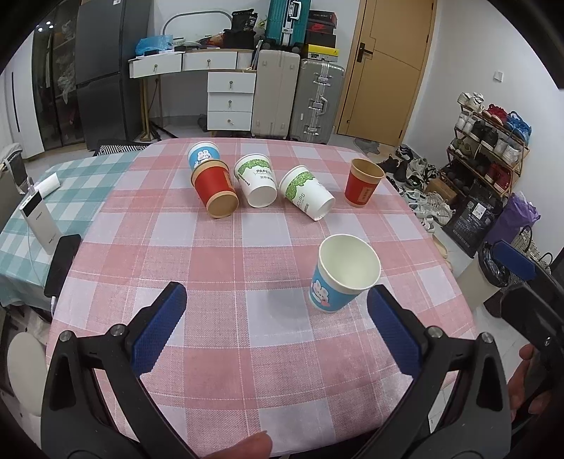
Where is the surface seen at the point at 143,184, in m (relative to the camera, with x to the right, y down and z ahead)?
(-0.290, -0.085, 0.405)

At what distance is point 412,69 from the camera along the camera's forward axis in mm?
1654

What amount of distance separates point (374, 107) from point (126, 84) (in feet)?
8.003

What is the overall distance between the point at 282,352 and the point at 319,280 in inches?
3.76

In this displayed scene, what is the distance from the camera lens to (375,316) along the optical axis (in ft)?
0.331

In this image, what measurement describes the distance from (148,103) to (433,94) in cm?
307.6

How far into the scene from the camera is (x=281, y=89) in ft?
4.556

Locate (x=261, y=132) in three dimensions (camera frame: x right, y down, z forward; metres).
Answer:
(-0.122, -0.721, 1.626)

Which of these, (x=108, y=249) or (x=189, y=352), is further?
(x=108, y=249)

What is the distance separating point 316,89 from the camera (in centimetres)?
138.5

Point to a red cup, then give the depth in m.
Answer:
(363, 184), 0.394 m

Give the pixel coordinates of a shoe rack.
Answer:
(490, 141)

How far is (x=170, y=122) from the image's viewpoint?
5.973 ft

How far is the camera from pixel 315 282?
0.237m

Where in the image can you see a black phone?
(62, 260)

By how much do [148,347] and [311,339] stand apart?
0.695 ft

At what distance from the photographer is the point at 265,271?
29.9 cm

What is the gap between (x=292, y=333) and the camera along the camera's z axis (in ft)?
0.780

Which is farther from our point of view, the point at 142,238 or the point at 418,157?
the point at 418,157

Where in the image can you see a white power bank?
[37, 219]

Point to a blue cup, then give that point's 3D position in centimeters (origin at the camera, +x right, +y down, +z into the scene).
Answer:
(344,275), at (8.5, 6.7, 26.1)

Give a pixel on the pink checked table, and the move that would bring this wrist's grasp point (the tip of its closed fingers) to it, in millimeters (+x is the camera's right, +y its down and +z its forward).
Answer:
[212,268], offset (-90, 29, 159)

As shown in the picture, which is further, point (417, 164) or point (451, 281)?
point (417, 164)
